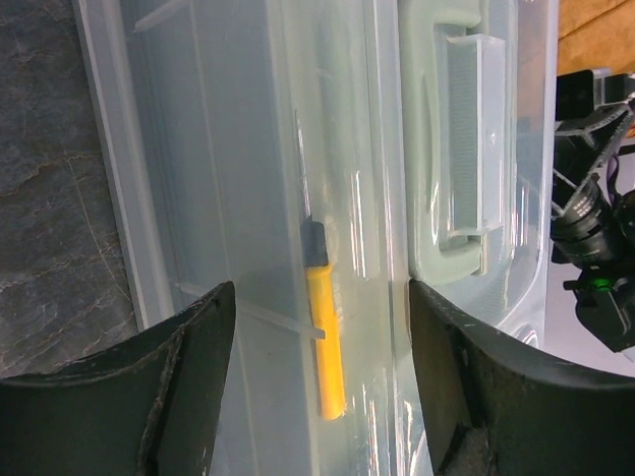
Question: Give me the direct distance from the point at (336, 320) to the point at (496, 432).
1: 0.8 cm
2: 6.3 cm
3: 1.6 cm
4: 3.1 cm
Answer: 2

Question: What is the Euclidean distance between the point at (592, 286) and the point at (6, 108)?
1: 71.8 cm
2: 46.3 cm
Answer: 2

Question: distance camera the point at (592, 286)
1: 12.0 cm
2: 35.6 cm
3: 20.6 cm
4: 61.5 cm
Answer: 2

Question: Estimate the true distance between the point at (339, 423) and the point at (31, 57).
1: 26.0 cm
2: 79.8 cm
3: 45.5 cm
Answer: 1

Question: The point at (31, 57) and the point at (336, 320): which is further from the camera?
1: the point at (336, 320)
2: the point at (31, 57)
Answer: 2

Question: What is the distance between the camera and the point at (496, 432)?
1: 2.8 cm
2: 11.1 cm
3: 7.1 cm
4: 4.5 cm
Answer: 3

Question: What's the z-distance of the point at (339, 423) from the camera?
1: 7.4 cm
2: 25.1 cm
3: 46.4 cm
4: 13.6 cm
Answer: 4

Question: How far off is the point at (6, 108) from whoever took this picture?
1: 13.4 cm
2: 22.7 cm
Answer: 2

